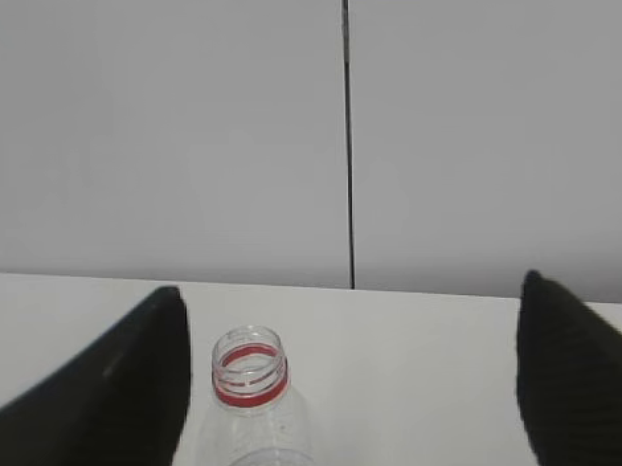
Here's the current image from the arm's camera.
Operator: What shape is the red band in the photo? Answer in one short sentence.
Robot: The red band is ring-shaped.
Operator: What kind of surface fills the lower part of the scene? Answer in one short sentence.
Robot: It is a plain, pale, flat surface.
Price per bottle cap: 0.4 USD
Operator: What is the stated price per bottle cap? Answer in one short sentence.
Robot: The stated price is 0.4 USD per bottle cap.
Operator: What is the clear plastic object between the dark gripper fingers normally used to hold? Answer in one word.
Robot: Liquid
Operator: What distance is there between the bottle at [257, 448] and the spot at [0, 249]? In inches, please. Digits only.
Robot: 21.5
